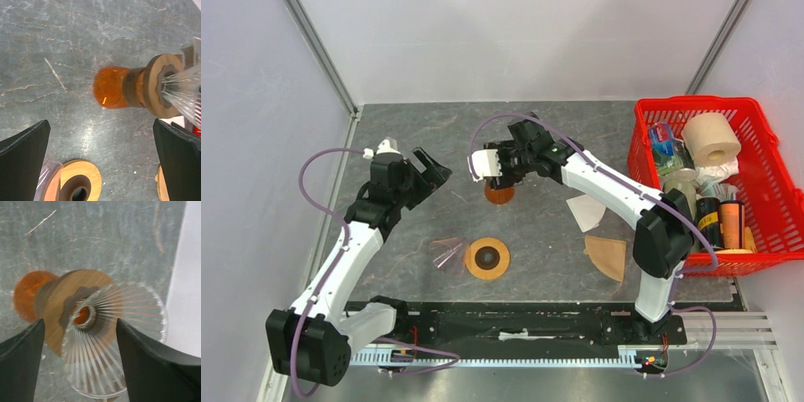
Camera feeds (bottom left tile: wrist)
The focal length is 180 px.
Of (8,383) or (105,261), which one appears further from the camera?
(105,261)

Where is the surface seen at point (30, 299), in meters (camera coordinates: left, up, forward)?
(0.115, 0.003, 0.287)

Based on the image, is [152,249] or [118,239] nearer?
[118,239]

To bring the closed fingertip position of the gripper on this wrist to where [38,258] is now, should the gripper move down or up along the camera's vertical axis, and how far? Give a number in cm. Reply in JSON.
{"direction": "up", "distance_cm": 8.8}

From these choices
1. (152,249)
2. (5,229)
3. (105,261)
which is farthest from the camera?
(152,249)

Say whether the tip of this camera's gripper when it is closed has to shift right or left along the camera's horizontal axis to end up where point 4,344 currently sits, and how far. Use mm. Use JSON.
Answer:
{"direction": "left", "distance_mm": 32}

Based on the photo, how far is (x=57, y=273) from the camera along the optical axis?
12.25 inches

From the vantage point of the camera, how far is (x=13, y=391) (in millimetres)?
78

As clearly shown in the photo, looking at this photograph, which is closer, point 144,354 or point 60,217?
point 144,354

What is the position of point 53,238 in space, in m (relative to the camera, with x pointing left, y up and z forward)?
(0.080, 0.106, 0.297)

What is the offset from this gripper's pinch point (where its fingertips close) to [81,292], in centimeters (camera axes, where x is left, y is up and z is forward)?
(0.3, 2.7, 3.2)

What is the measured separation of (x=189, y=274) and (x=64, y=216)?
0.365 metres

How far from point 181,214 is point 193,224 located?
0.043 meters

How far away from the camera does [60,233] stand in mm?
304

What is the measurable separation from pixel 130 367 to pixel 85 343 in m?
0.092

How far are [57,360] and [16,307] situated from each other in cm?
13.1

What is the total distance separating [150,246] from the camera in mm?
454

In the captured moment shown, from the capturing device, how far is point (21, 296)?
0.278 meters

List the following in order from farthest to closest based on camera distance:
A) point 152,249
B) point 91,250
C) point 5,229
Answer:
point 152,249 > point 91,250 > point 5,229

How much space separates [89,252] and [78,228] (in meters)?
0.049

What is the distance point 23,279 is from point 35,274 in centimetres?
2.2

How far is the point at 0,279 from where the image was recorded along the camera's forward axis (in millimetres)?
255

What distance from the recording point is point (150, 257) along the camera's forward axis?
1.507 ft

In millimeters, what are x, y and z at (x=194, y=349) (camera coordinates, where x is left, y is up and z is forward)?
(-236, -121, 478)

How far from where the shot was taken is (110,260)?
38.2cm

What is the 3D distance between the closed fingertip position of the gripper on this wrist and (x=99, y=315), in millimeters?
61

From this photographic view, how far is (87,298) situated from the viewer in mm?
177
